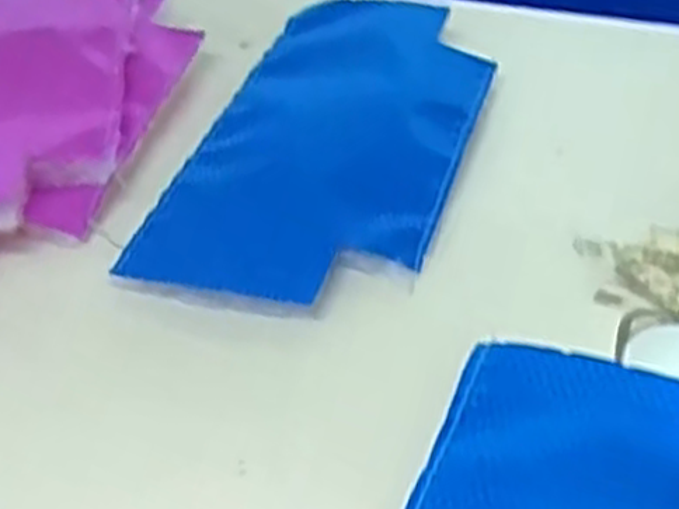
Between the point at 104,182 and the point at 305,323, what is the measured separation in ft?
0.400

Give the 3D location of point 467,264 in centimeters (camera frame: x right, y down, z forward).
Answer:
(5.4, 0.4, 42.2)

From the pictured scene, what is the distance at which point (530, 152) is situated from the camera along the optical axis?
0.474 meters

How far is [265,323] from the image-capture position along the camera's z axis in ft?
1.301

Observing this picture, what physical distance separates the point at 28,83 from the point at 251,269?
0.161m

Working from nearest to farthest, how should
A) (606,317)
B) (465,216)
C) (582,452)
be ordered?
(582,452)
(606,317)
(465,216)

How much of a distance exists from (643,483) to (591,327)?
80mm

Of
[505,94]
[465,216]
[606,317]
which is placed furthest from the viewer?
[505,94]

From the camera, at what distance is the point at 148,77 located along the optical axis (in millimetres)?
503

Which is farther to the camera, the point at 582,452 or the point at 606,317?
the point at 606,317

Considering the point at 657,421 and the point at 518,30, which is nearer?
the point at 657,421

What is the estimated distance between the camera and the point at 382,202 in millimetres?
438

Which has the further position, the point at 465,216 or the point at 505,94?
the point at 505,94

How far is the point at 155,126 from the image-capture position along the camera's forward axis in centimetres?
49.2

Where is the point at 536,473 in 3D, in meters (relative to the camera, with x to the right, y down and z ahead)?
(0.065, 0.072, 0.333)

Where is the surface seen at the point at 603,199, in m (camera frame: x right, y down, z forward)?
(0.117, -0.024, 0.447)

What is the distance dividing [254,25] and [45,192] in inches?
7.43

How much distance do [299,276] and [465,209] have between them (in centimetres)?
8.4

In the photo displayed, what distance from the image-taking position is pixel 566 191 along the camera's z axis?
45.3cm

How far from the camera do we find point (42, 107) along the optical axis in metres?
0.475

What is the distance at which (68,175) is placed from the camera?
1.480ft

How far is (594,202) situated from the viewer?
0.446m

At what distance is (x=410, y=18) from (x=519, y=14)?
0.059 meters
